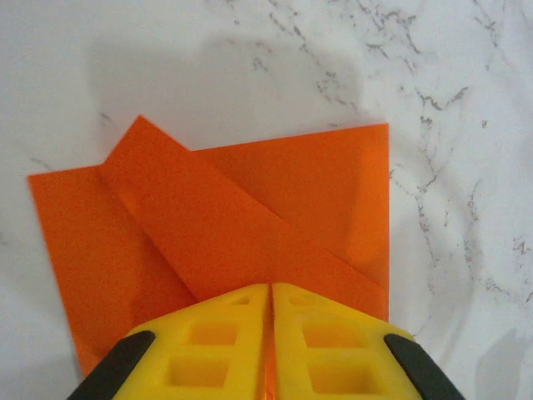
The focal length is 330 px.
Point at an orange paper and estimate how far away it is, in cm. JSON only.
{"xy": [295, 214], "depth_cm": 9.2}
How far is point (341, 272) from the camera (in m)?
0.105
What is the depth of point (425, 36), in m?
0.108
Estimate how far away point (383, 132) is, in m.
0.104
